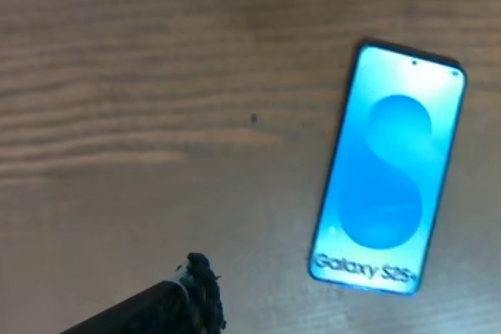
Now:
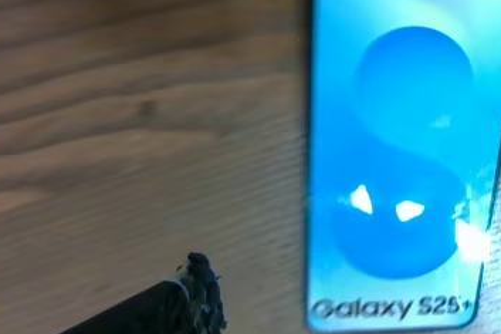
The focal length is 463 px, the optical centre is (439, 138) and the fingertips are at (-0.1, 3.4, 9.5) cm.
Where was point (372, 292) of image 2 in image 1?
[354, 254]
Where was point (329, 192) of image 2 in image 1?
[340, 184]
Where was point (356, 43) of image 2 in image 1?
[371, 100]
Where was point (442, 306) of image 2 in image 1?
[397, 275]
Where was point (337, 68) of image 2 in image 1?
[358, 112]
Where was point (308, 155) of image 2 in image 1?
[333, 160]
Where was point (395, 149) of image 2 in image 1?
[384, 163]
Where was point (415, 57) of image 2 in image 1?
[400, 111]
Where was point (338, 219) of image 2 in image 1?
[343, 201]
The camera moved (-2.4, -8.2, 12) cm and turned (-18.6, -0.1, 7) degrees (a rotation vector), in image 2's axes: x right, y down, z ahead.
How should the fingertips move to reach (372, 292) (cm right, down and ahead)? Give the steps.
In image 1: (354, 254)
Lens distortion: small
Corrected for the turn = (354, 254) rotated by (18.6, 0.1, -7) degrees = (363, 111)
Parallax in y = 111 - 292 = -181 px
Pixels from centre = 111 - 138 = -27 px
Depth = (focal length * move down - pixels from centre * move ahead) / parallax = (463 * (-8.2) - (-27) * 12) / (-181) = (-3796.6 - (-324)) / (-181) = -3472.6 / (-181) = 19.2 cm
Right of the camera = (x - centre x) * depth / focal length = (372 - 439) * 19.2 / 463 = -2.8 cm
Down from the camera = (y - centre y) * depth / focal length = (292 - 138) * 19.2 / 463 = 6.4 cm
From the fingertips = (right, down, depth) - fingertips = (-2.8, 6.4, 19.2) - (-0.1, 3.4, 9.5) = (-2.7, 3.0, 9.7) cm
Would closing now pinch that exact spot? no
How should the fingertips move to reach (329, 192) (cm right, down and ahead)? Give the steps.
In image 1: (340, 184)
Lens distortion: small
Corrected for the turn = (340, 184) rotated by (18.6, 0.1, -7) degrees = (336, 44)
Parallax in y = 44 - 192 = -148 px
Pixels from centre = 44 - 138 = -94 px
Depth = (focal length * move down - pixels from centre * move ahead) / parallax = (463 * (-8.2) - (-94) * 12) / (-148) = (-3796.6 - (-1128)) / (-148) = -2668.6 / (-148) = 18.0 cm
Right of the camera = (x - centre x) * depth / focal length = (329 - 439) * 18.0 / 463 = -4.3 cm
Down from the camera = (y - centre y) * depth / focal length = (192 - 138) * 18.0 / 463 = 2.1 cm
From the fingertips = (right, down, depth) - fingertips = (-4.3, 2.1, 18.0) - (-0.1, 3.4, 9.5) = (-4.2, -1.3, 8.5) cm
Would closing now pinch that exact spot? no
